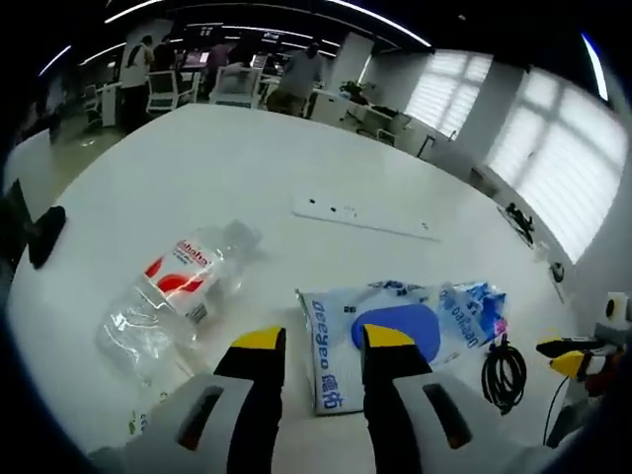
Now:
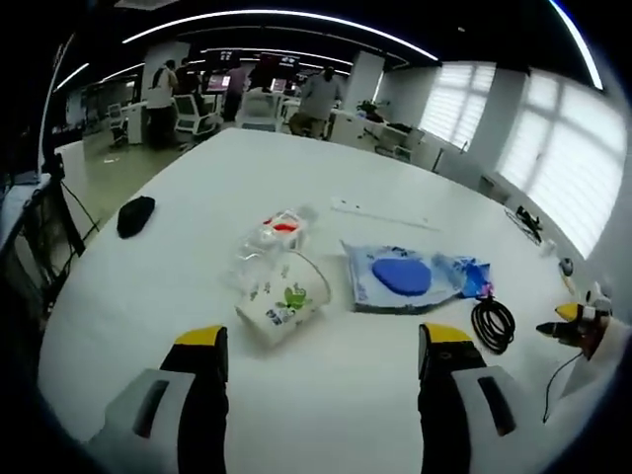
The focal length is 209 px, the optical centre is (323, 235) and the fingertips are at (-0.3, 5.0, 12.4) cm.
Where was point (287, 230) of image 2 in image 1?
[184, 290]
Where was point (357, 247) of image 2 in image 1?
[328, 294]
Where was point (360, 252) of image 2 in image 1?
[333, 303]
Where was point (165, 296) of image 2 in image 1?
out of view
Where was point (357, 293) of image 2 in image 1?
[322, 388]
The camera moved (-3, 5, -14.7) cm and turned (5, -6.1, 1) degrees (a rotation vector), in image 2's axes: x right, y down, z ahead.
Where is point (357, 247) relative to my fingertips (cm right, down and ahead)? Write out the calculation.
Same point in image 1: (328, 294)
Lens distortion: small
Without the rotation = (328, 294) rotated by (-5, 6.1, -1) degrees = (352, 315)
Disparity in y = 315 - 247 = 68 px
Pixels from centre = 315 - 235 = 80 px
Depth = (focal length · move down - pixels from centre · move ahead) / disparity = (209 · 5 - 80 · (-14.7)) / 68 = (1045 - (-1176)) / 68 = 2221 / 68 = 32.7 cm
Right of the camera ≈ 5.5 cm
Down from the camera ≈ 1.9 cm
Offset = (right, down, depth) - fingertips = (5.5, 1.9, 32.7) - (-0.3, 5.0, 12.4) = (5.8, -3.1, 20.3) cm
Between the fingers? no
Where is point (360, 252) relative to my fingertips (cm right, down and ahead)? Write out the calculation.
Same point in image 1: (333, 303)
Lens distortion: small
Without the rotation = (333, 303) rotated by (-5, 6.1, -1) degrees = (358, 324)
Disparity in y = 324 - 252 = 72 px
Pixels from centre = 324 - 235 = 89 px
Depth = (focal length · move down - pixels from centre · move ahead) / disparity = (209 · 5 - 89 · (-14.7)) / 72 = (1045 - (-1308.3)) / 72 = 2353.3 / 72 = 32.7 cm
Right of the camera ≈ 6.0 cm
Down from the camera ≈ 2.7 cm
Offset = (right, down, depth) - fingertips = (6.0, 2.7, 32.7) - (-0.3, 5.0, 12.4) = (6.3, -2.3, 20.3) cm
Between the fingers? no
